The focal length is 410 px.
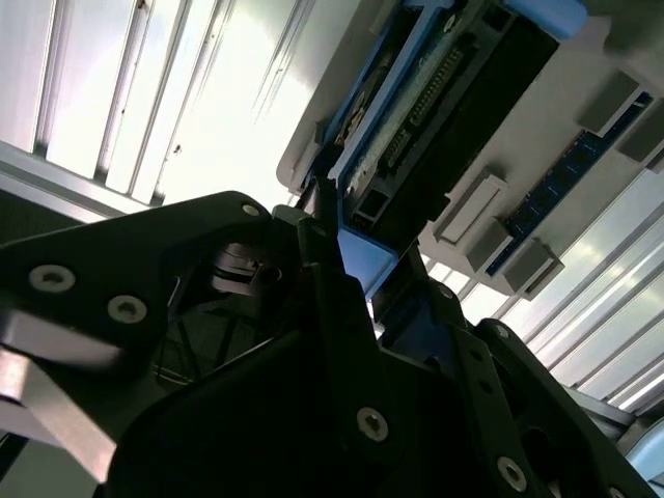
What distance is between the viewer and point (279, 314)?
97mm

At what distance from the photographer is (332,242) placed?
0.363 feet

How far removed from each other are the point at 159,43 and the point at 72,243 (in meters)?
0.21

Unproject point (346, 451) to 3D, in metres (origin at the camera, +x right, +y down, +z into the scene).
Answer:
(0.002, 0.029, 0.057)

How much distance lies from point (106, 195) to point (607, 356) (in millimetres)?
425

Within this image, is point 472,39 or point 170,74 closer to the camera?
point 472,39

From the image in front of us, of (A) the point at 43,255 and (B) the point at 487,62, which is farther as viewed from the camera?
(B) the point at 487,62

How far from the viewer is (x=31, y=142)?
264 millimetres

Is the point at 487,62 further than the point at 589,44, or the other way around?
the point at 589,44

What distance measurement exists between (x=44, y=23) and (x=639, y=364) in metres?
0.51

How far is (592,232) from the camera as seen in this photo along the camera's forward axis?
296 mm

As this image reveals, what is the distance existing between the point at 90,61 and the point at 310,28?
5.18 inches

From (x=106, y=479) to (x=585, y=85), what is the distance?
11.16 inches

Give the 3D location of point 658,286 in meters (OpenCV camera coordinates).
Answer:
(0.257, 0.031, 0.318)

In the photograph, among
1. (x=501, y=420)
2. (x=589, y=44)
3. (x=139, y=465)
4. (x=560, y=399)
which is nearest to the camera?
(x=139, y=465)

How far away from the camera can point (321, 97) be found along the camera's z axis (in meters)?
0.24

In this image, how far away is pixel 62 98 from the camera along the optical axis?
0.25 meters

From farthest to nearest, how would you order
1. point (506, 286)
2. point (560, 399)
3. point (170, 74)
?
point (506, 286) → point (170, 74) → point (560, 399)

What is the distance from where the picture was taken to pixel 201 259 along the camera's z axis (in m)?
0.09

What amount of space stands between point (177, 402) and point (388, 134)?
3.49 inches

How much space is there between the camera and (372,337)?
0.08m

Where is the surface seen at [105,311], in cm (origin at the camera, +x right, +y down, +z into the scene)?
(-3.5, 1.0, 6.3)

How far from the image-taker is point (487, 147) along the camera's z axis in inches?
10.06
